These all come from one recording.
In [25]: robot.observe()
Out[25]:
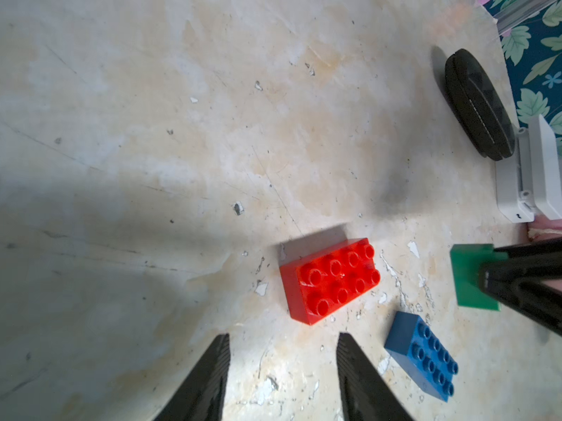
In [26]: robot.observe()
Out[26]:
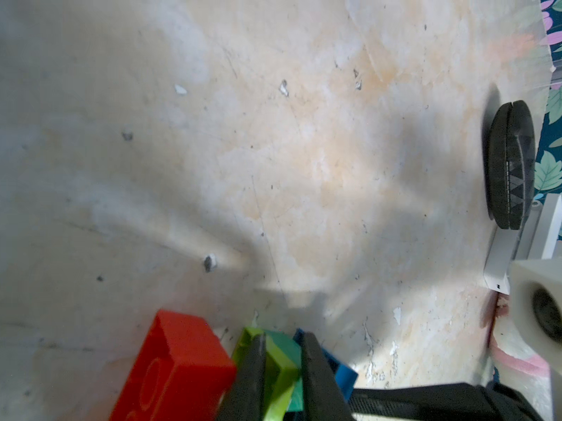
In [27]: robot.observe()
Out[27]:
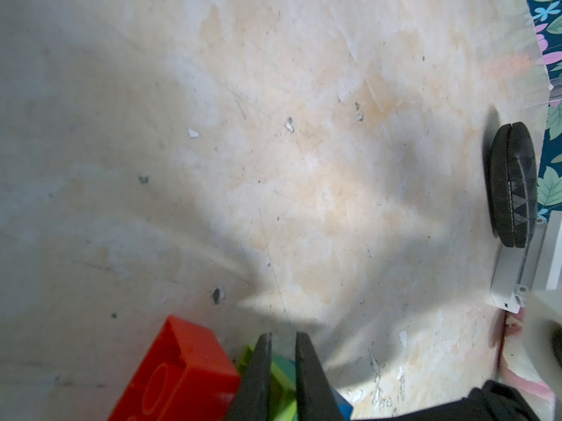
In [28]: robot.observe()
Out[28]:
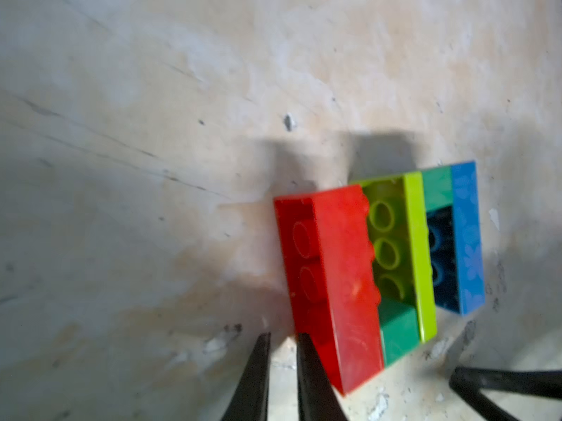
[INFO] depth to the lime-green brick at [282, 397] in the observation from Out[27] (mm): 63
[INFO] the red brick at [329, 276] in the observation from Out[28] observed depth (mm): 74
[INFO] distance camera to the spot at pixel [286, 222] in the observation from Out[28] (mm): 94
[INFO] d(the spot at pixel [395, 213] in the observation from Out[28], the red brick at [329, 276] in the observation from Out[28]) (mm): 36
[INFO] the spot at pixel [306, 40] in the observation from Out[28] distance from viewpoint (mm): 103
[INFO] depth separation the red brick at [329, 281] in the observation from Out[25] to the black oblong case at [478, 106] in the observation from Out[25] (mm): 157
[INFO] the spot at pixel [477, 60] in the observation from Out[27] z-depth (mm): 241
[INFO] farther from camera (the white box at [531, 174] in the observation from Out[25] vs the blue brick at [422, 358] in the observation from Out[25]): white box
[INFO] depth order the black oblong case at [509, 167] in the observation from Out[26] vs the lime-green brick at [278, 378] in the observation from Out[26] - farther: black oblong case
